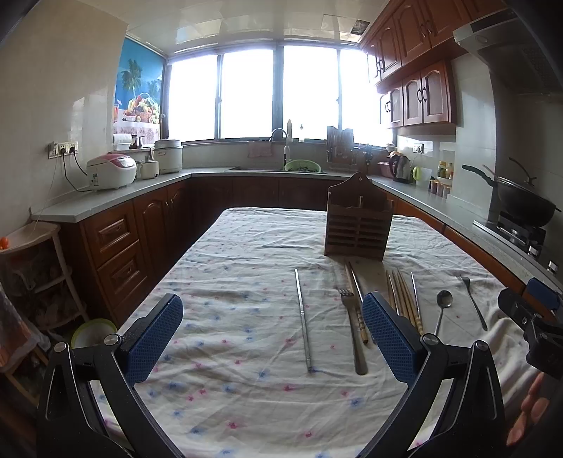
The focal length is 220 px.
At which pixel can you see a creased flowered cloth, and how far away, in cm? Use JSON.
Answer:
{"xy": [229, 388], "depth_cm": 17.8}

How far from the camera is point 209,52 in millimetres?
1786

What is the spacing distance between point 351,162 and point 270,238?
1597 mm

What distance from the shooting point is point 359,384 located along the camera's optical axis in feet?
0.604

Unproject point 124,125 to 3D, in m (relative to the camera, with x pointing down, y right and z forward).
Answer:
(-0.952, -1.416, 1.430)

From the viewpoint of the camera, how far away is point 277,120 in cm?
210.1

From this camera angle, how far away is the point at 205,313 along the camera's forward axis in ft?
0.938

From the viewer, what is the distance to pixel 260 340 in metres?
0.250

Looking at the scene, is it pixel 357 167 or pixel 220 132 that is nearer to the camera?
pixel 357 167

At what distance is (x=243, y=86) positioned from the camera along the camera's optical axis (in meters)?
2.000

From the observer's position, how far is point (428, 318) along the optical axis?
270mm

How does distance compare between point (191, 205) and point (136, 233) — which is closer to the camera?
point (136, 233)

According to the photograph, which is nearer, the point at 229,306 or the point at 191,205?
the point at 229,306

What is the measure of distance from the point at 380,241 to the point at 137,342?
0.476 metres

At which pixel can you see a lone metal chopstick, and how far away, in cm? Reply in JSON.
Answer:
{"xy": [303, 321], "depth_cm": 28.6}

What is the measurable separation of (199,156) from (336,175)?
142.7 cm

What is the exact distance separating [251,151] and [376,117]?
135.0 cm

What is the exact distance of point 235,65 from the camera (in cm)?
190.1

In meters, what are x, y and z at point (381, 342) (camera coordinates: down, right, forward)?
(0.051, 0.046, 0.082)
